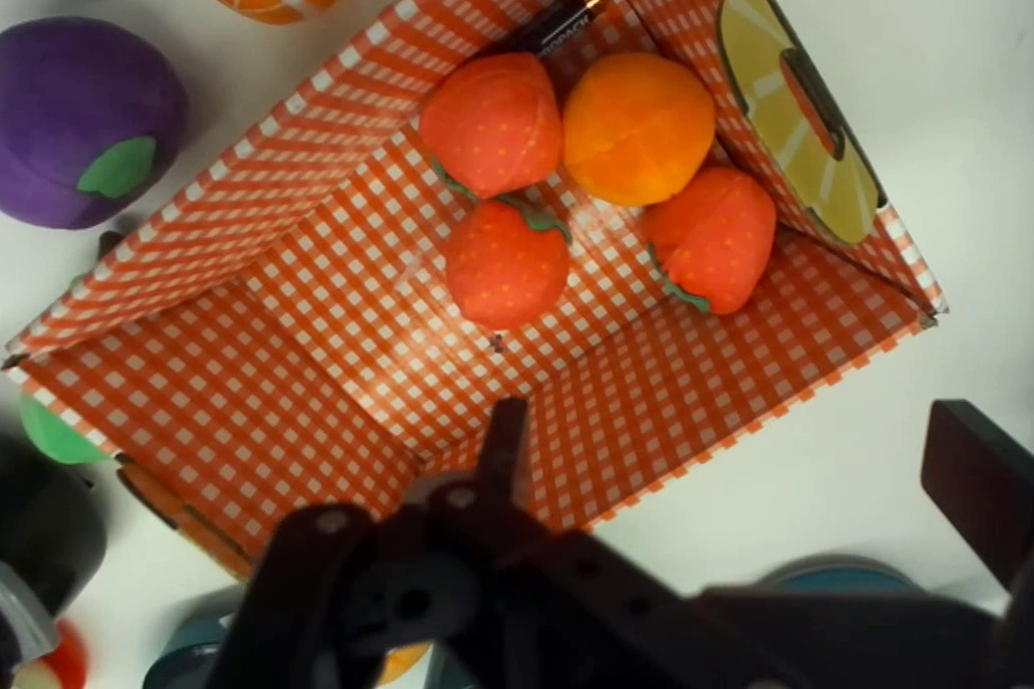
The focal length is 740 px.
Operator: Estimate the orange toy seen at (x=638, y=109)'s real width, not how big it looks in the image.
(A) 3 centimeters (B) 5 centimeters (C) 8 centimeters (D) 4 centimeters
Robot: B
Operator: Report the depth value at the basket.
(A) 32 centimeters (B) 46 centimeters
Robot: A
